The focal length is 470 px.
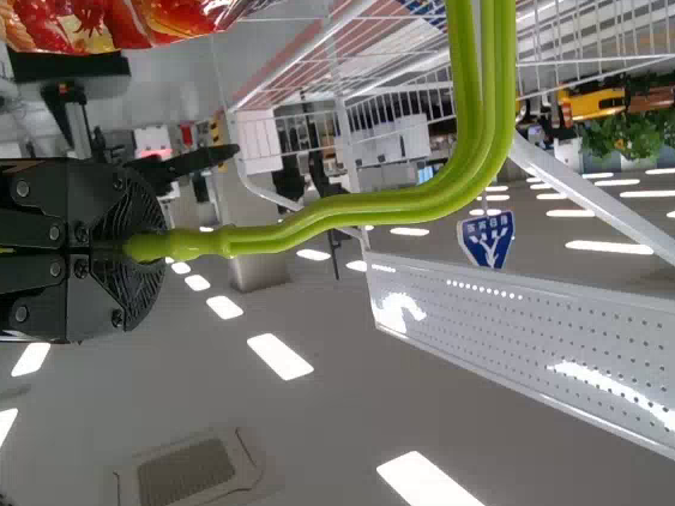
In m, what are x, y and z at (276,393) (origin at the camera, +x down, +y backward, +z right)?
(1.113, -3.711, -0.483)

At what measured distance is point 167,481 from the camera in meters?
2.777

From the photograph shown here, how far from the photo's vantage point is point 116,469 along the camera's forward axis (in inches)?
116.47

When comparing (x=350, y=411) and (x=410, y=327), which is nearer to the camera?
(x=410, y=327)

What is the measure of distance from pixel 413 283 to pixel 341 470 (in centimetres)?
213.1

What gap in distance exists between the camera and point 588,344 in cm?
60.1

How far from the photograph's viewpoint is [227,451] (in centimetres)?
300.1

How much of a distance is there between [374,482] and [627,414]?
7.398 feet

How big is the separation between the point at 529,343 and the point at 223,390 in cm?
357.1

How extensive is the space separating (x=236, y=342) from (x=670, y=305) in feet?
15.558

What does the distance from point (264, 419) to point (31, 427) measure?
200.2 centimetres

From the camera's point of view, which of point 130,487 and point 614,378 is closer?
point 614,378

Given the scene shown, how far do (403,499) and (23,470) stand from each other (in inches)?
101.57

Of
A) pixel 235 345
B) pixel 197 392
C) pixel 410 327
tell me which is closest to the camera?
pixel 410 327

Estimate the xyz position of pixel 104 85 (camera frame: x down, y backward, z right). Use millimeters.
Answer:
(-1031, -2829, -1431)

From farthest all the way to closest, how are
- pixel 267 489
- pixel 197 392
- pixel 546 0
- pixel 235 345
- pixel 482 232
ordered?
pixel 235 345, pixel 197 392, pixel 482 232, pixel 267 489, pixel 546 0

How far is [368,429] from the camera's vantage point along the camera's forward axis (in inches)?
120.57

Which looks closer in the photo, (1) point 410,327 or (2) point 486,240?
(1) point 410,327

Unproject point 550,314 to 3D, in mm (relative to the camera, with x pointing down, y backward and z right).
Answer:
(84, -643, 288)

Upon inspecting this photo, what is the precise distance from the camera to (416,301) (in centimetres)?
93.2

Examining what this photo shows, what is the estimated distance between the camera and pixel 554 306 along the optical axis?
0.636m

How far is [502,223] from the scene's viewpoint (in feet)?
10.703

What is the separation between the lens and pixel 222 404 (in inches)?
143.13
